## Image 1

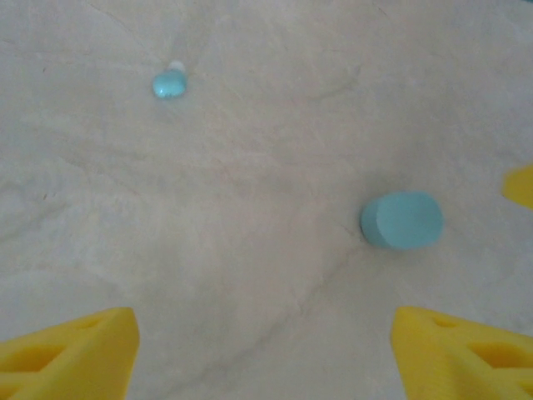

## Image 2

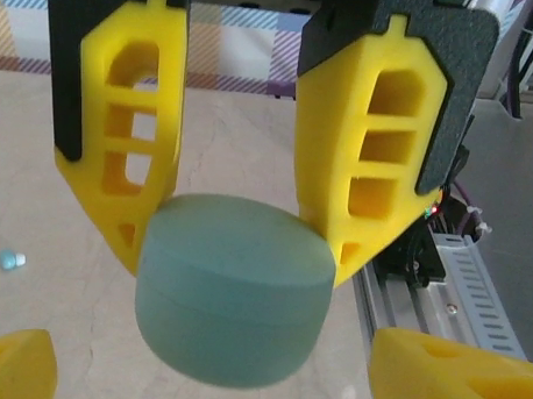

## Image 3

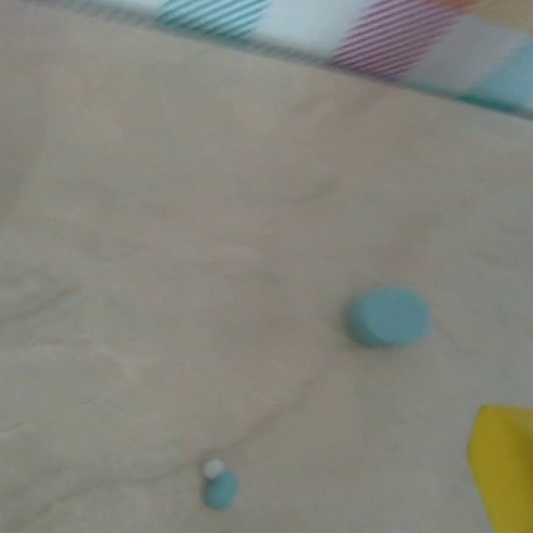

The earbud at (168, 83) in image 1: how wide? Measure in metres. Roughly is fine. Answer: Just about 0.02 meters.
